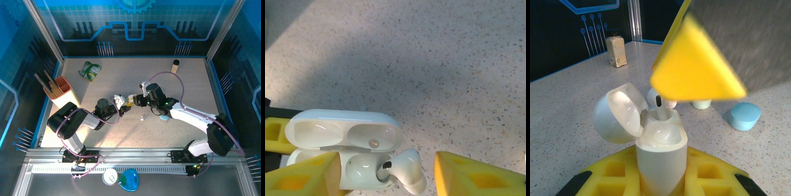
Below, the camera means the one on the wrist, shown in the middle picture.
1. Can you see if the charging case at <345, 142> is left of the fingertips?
Yes.
